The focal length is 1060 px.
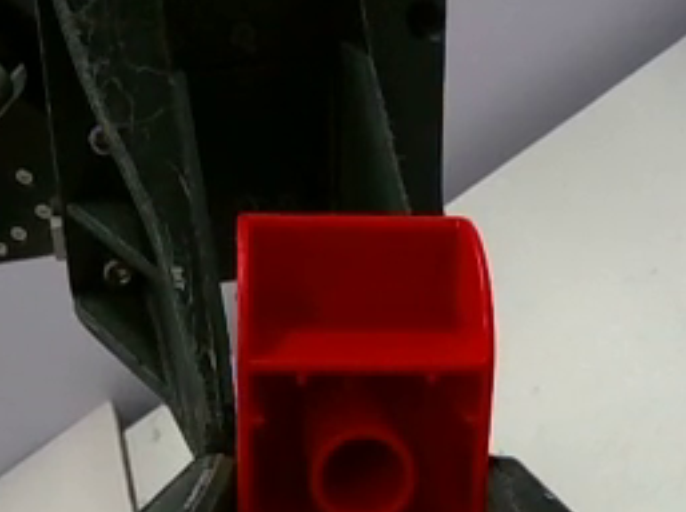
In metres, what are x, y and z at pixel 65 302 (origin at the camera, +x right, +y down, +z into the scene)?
(-0.218, 0.038, 0.829)

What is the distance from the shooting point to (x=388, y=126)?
0.652 ft

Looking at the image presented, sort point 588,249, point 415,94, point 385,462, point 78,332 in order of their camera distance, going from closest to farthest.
point 385,462
point 415,94
point 588,249
point 78,332

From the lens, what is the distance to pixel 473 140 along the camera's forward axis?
86.0cm

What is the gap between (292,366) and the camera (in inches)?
4.94

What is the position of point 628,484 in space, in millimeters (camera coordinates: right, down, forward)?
(155, 124, 561)

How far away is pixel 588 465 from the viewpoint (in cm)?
58.3

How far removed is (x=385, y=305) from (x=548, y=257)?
600 millimetres

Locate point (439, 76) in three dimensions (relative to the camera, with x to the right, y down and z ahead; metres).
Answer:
(0.019, -0.034, 0.205)

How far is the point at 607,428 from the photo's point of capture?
1.950ft

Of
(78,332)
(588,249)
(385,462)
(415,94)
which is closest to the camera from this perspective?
(385,462)

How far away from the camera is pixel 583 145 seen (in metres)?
0.785

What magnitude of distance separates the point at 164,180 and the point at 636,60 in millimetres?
746

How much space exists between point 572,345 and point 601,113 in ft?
0.748

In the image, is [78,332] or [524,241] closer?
[524,241]

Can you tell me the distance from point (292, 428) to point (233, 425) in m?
0.042

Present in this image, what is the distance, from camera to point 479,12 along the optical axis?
2.646 feet

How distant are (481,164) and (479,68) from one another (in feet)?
0.276

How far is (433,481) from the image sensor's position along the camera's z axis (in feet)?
0.433

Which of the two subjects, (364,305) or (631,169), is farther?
(631,169)

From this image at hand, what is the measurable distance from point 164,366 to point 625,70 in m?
0.732

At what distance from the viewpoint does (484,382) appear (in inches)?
5.06
